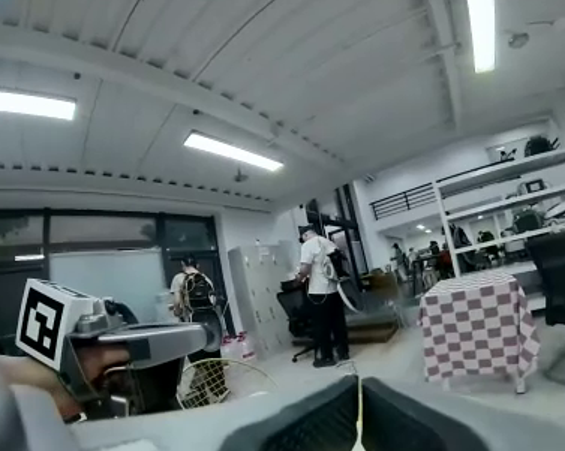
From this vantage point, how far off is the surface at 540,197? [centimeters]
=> 146.6
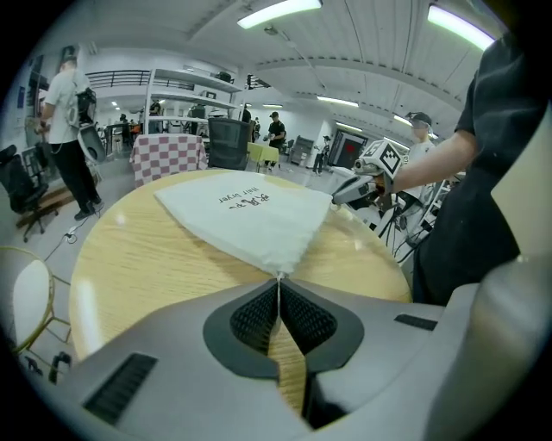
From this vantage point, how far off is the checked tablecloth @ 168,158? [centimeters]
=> 92.9
